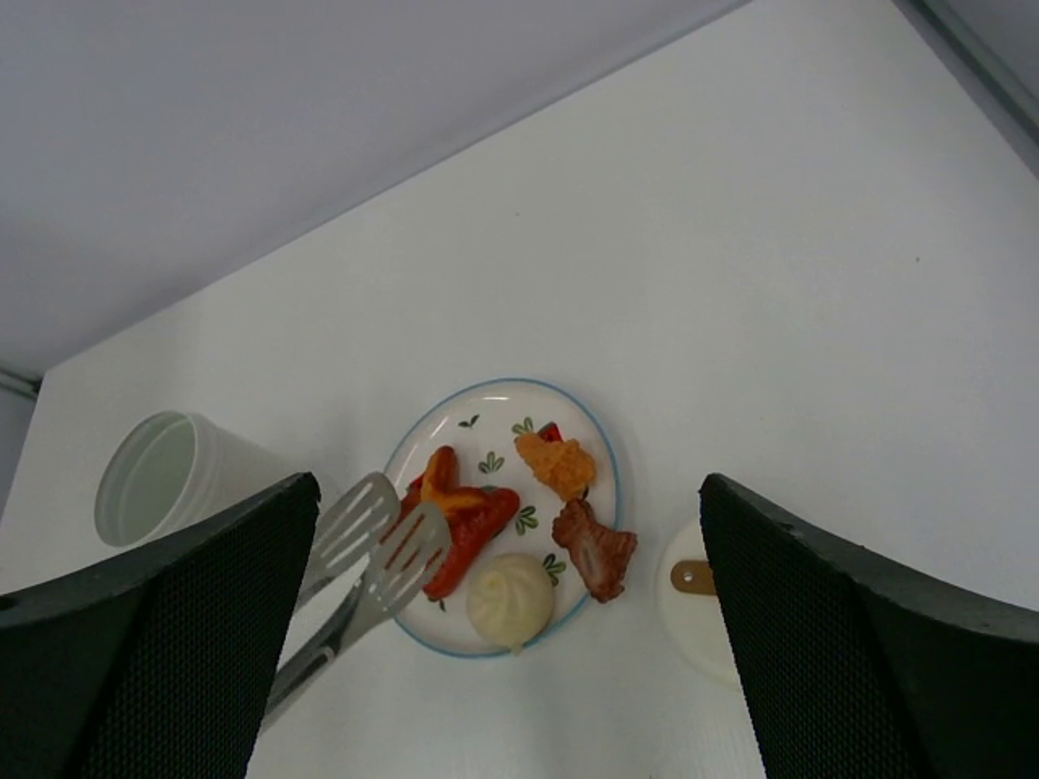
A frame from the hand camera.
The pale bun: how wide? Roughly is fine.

Around 6 cm, I'd say.

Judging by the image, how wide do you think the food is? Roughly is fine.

Around 4 cm, I'd say.

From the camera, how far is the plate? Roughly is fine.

50 cm, roughly.

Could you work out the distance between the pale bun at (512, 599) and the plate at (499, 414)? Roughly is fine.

Around 16 cm, point to point.

